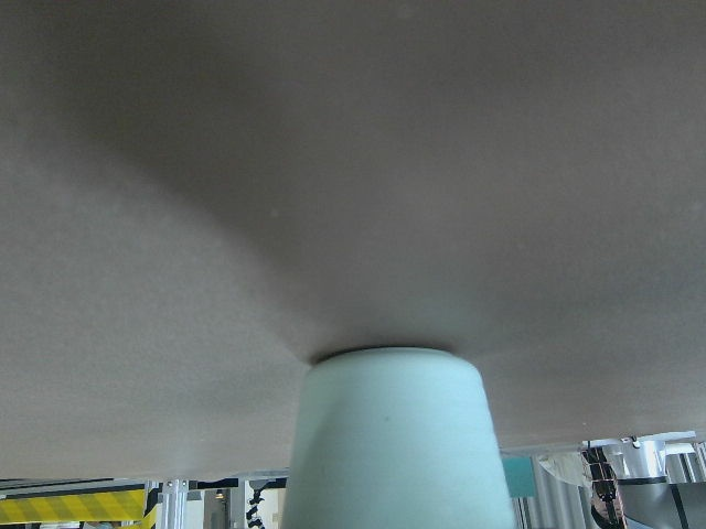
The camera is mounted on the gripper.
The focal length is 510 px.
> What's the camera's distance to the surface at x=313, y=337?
0.136 metres.
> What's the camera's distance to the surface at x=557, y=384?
0.240 metres.
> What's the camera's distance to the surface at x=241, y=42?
0.047 metres.
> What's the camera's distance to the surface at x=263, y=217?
0.076 metres.
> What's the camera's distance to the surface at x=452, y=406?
0.126 metres.
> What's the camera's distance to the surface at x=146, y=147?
0.059 metres.
